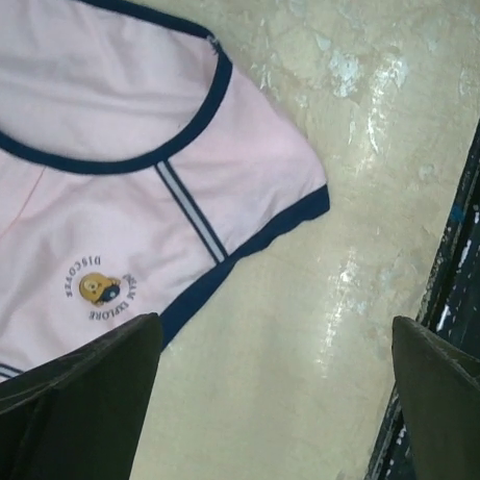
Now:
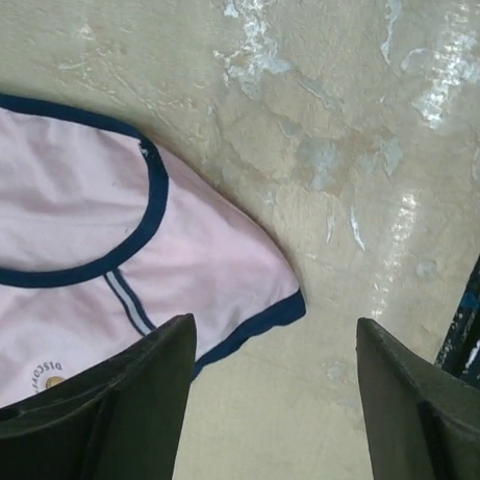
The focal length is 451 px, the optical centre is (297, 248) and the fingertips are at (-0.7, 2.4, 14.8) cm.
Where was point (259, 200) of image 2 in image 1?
[296, 104]
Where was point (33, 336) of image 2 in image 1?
[82, 222]
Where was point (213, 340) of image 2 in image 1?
[251, 228]
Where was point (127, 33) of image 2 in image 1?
out of view
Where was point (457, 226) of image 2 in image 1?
[449, 134]
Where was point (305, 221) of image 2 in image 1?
[332, 124]
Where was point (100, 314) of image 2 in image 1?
[151, 201]
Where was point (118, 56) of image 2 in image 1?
out of view
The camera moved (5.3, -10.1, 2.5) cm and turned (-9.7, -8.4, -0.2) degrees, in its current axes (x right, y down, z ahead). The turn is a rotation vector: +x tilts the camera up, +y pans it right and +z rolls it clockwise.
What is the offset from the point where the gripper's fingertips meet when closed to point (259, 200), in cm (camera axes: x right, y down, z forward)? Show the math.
Same point in image 1: (296, 104)
Lens distortion: small
Without the rotation = (296, 104) rotated by (9.7, 8.4, 0.2) degrees = (366, 12)
Shift in y = 12 - 200 = -188 px
Pixels from centre = 12 - 248 = -236 px
Depth = (focal length * move down - pixels from centre * move ahead) / shift = (451 * (-10.1) - (-236) * 2.5) / (-188) = (-4555.1 - (-590)) / (-188) = -3965.1 / (-188) = 21.1 cm
Right of the camera = (x - centre x) * depth / focal length = (259 - 297) * 21.1 / 451 = -1.8 cm
Down from the camera = (y - centre y) * depth / focal length = (200 - 248) * 21.1 / 451 = -2.2 cm
From the fingertips = (right, down, depth) - fingertips = (-1.8, -2.2, 21.1) - (-0.7, 2.4, 14.8) = (-1.1, -4.6, 6.3) cm
Between the fingers? no
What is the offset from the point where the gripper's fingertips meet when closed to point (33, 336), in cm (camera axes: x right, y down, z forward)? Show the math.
Same point in image 1: (82, 222)
Lens distortion: small
Without the rotation = (82, 222) rotated by (9.7, 8.4, 0.2) degrees = (155, 147)
Shift in y = 147 - 336 = -189 px
Pixels from centre = 147 - 248 = -101 px
Depth = (focal length * move down - pixels from centre * move ahead) / shift = (451 * (-10.1) - (-101) * 2.5) / (-189) = (-4555.1 - (-252.5)) / (-189) = -4302.6 / (-189) = 22.8 cm
Right of the camera ≈ -13.5 cm
Down from the camera ≈ 4.5 cm
From the fingertips = (right, down, depth) - fingertips = (-13.5, 4.5, 22.8) - (-0.7, 2.4, 14.8) = (-12.8, 2.1, 8.0) cm
Between the fingers? no
